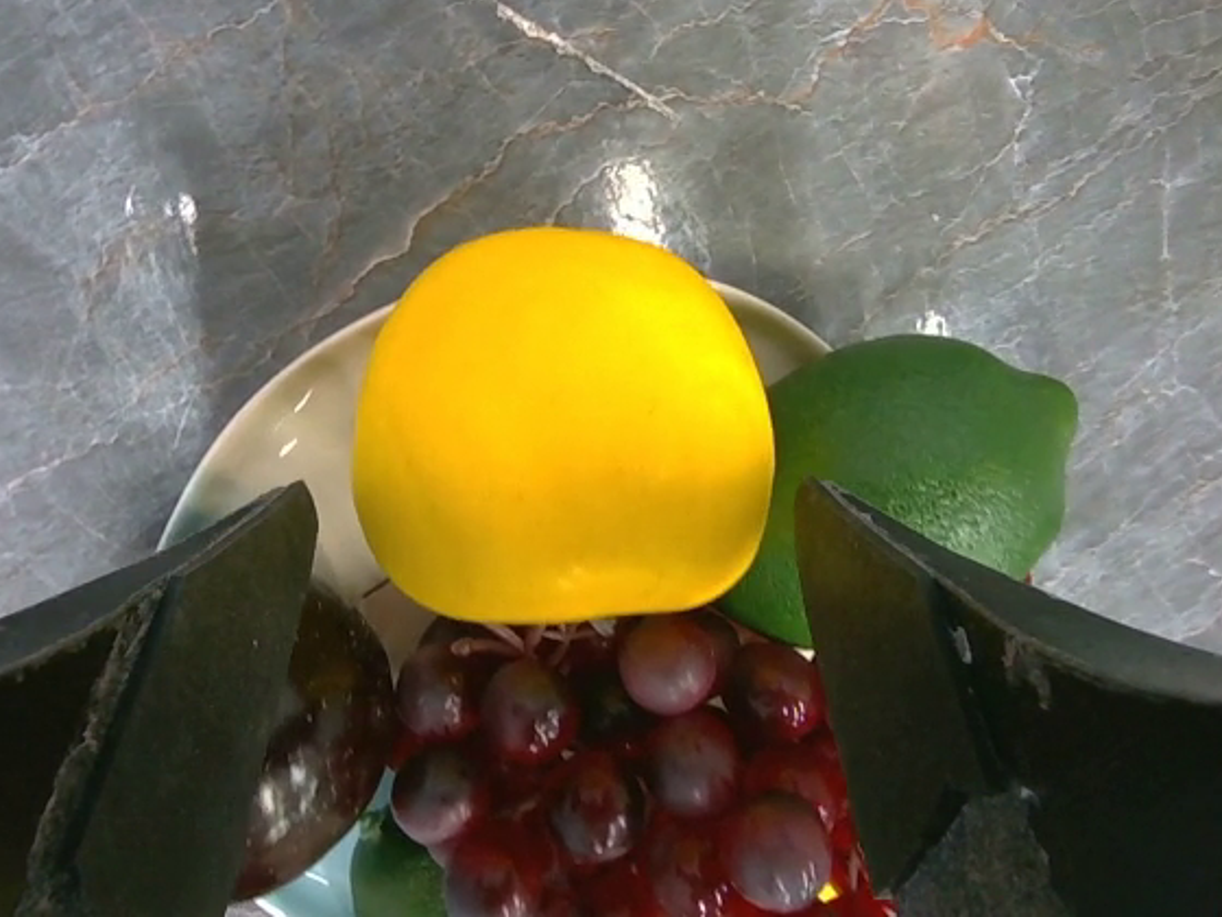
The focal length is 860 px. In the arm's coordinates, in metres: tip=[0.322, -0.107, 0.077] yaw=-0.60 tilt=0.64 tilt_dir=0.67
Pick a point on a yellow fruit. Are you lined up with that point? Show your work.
Yellow fruit: at (566, 431)
Spot straight below the gripper: (552, 502)
Offset right in the image ≈ 0.000 m
Offset up in the image ≈ 0.017 m
Image right, in the arm's axes = (cos(yaw), sin(yaw)) = (cos(-0.60), sin(-0.60)) = (0.825, -0.565)
Image up, in the arm's axes = (-sin(yaw), cos(yaw)) = (0.565, 0.825)
Move = offset right × image right + offset up × image up = 0.000 × (0.825, -0.565) + 0.017 × (0.565, 0.825) = (0.010, 0.014) m
New position = tip + move = (0.322, -0.107) + (0.010, 0.014) = (0.332, -0.093) m
Distance to move = √(0.010² + 0.014²) = 0.017 m
Lined up (within 0.02 m)? 0.017 < 0.02, so yes
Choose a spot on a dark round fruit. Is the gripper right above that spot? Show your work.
Dark round fruit: at (668, 671)
Spot straight below the gripper: (552, 502)
Offset right in the image ≈ 0.025 m
Offset up in the image ≈ -0.044 m
Image right, in the arm's axes = (cos(yaw), sin(yaw)) = (cos(-0.60), sin(-0.60)) = (0.825, -0.565)
Image up, in the arm's axes = (-sin(yaw), cos(yaw)) = (0.565, 0.825)
Move = offset right × image right + offset up × image up = 0.025 × (0.825, -0.565) + (-0.044) × (0.565, 0.825) = (-0.004, -0.050) m
New position = tip + move = (0.322, -0.107) + (-0.004, -0.050) = (0.318, -0.157) m
Distance to move = √((-0.004)² + (-0.050)²) = 0.050 m
Lined up (within 0.02 m)? 0.050 ≥ 0.02, so no
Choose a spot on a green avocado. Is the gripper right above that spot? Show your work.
Green avocado: at (950, 437)
Spot straight below the gripper: (552, 502)
Offset right in the image ≈ 0.079 m
Offset up in the image ≈ 0.005 m
Image right, in the arm's axes = (cos(yaw), sin(yaw)) = (cos(-0.60), sin(-0.60)) = (0.825, -0.565)
Image up, in the arm's axes = (-sin(yaw), cos(yaw)) = (0.565, 0.825)
Move = offset right × image right + offset up × image up = 0.079 × (0.825, -0.565) + 0.005 × (0.565, 0.825) = (0.068, -0.041) m
New position = tip + move = (0.322, -0.107) + (0.068, -0.041) = (0.390, -0.148) m
Distance to move = √(0.068² + (-0.041)²) = 0.079 m
Lined up (within 0.02 m)? 0.079 ≥ 0.02, so no
